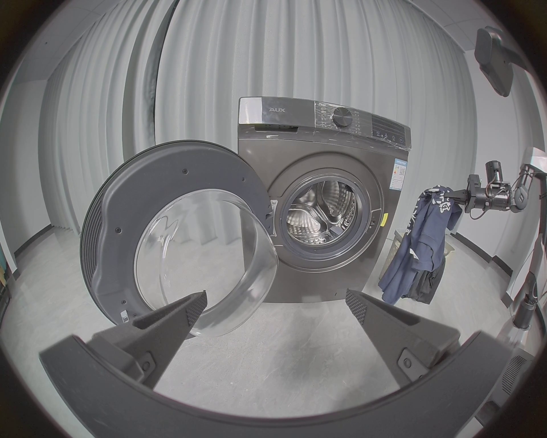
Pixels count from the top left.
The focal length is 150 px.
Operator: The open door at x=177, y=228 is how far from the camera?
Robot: around 20.9cm
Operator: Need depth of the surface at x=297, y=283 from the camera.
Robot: around 61.3cm
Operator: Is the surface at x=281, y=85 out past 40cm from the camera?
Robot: yes
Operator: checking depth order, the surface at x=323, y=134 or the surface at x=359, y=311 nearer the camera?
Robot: the surface at x=359, y=311
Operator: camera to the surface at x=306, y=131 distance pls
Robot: around 37.4cm
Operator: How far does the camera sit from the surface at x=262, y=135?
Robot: around 38.3cm
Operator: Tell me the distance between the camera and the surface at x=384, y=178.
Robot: around 42.8cm
